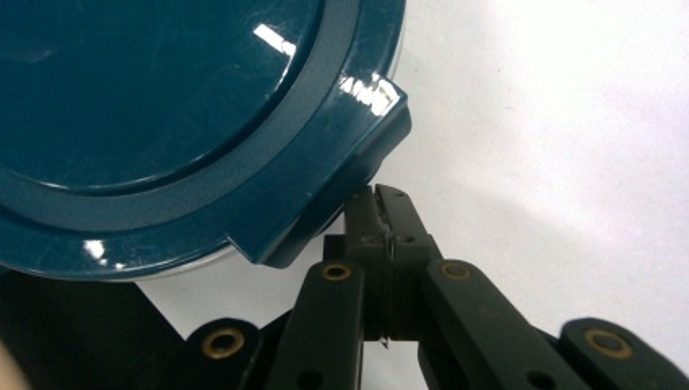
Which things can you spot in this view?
I can spot a dark blue round lid with a tab, a black gripper with brass-coloured rings at its joints, and a white surface.
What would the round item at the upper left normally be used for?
It looks like a lid, which is normally used to cover and close a container.
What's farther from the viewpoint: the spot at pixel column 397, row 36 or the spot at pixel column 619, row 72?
spot at pixel column 619, row 72
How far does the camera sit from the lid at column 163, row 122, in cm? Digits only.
8.3
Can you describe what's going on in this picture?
A black gripper with its jaws together reaches in from the bottom, next to the tab of a shiny dark blue lid. The lid fills the upper left, and the surface around it is mostly plain white. There is also a dark area at the lower left.
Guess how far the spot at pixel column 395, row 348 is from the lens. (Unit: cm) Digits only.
13.6
